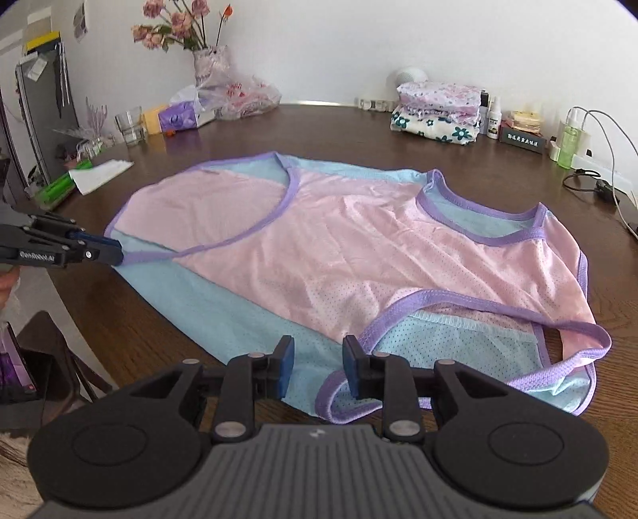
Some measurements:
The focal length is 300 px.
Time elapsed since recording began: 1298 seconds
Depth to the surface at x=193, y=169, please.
About 41.9 centimetres from the camera.
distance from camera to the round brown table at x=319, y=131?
Depth: 53.0 centimetres.
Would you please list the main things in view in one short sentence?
I can see a garment, a brown table, a vase of flowers, a stack of folded cloths, a drinking glass, a green bottle, white cables and black gripper parts.
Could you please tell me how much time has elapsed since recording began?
1298 seconds
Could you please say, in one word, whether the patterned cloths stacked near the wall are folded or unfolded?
Folded
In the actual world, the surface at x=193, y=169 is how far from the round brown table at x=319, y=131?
My estimate is 25.1 centimetres.
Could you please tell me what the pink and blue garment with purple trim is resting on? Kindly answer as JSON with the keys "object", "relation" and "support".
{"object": "pink and blue garment with purple trim", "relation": "on", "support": "brown table"}
